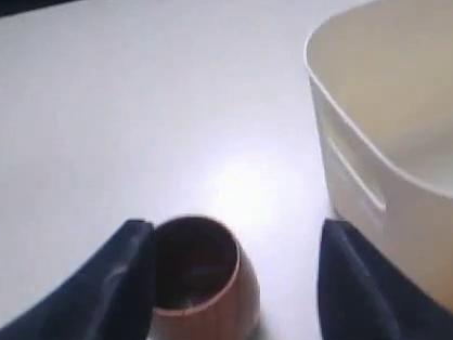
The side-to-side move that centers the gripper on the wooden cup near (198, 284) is 1.0 inches left.
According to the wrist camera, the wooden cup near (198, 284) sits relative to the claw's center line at 6.2 inches down.
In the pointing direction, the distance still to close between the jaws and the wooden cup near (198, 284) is 7.6 inches.
